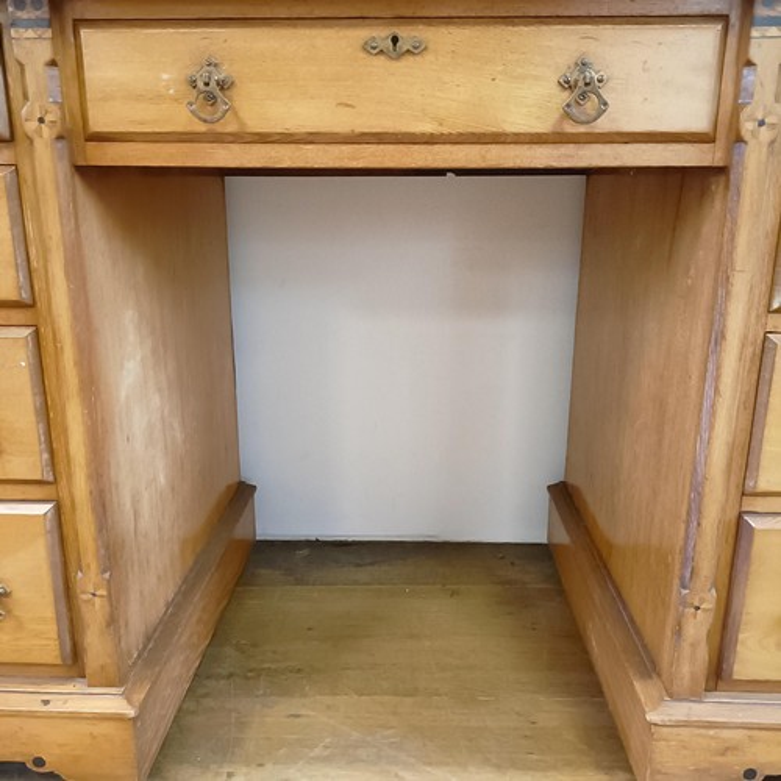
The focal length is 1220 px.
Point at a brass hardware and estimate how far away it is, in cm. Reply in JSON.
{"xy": [584, 92], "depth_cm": 110.6}
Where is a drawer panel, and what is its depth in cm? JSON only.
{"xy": [400, 89], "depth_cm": 111.5}
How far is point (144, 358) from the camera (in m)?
1.361
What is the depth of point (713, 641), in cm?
125.5
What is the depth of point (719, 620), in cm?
125.0
